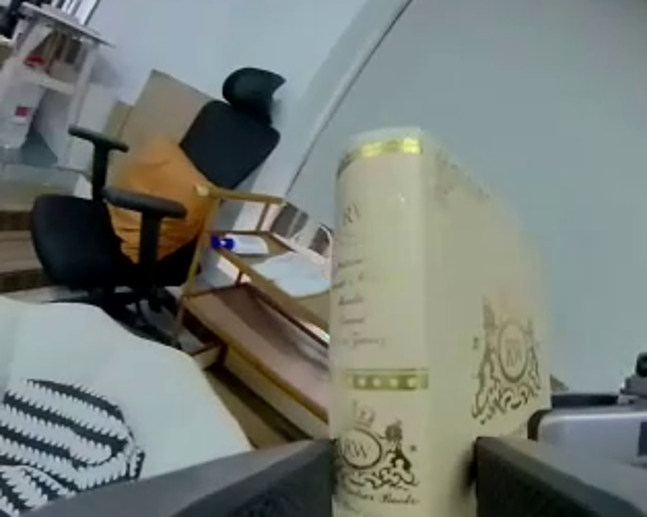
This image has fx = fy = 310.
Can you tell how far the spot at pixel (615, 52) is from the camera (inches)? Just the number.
32.5
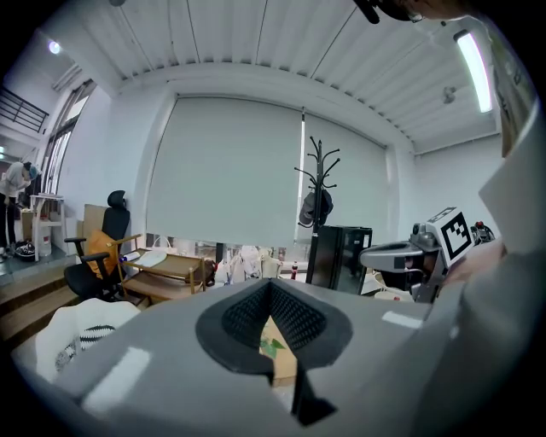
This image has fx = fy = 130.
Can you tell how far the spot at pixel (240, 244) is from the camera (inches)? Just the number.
52.7
